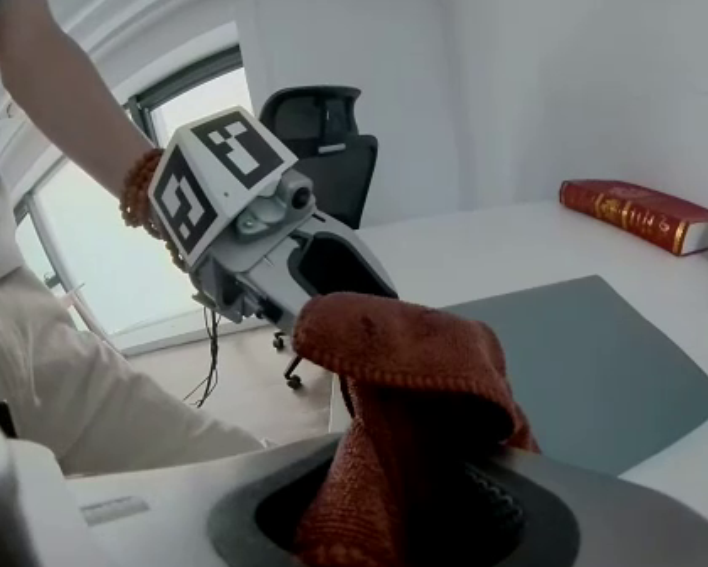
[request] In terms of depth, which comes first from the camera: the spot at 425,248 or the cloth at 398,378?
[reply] the cloth at 398,378
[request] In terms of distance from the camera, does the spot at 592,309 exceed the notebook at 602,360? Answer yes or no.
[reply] yes
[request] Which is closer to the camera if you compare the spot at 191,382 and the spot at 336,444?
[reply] the spot at 336,444
